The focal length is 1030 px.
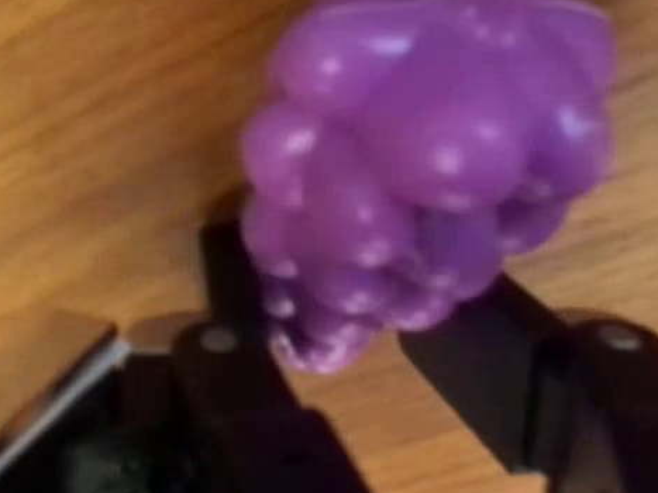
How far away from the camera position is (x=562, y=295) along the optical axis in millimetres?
154

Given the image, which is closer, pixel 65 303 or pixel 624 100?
pixel 624 100

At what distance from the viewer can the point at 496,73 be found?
125 mm

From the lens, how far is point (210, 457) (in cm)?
10.0

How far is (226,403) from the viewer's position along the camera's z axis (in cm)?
11.3

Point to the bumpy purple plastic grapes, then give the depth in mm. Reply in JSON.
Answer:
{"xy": [443, 103], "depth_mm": 123}

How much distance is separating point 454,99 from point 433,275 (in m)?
0.026

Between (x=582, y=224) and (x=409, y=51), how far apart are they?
5.7cm

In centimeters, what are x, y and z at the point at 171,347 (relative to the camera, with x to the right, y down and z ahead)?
(-2.0, 1.2, 12.7)

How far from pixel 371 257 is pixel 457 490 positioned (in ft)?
0.333

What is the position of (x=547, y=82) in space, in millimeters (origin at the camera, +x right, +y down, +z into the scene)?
(26, -20, 128)

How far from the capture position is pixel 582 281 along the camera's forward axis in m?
0.180

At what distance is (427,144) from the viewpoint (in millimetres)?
123

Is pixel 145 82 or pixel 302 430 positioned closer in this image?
pixel 302 430

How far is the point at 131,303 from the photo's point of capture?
13.7 cm

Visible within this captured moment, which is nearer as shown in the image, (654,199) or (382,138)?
(382,138)

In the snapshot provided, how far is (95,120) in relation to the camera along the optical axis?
15.4cm

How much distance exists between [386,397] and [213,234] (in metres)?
0.054
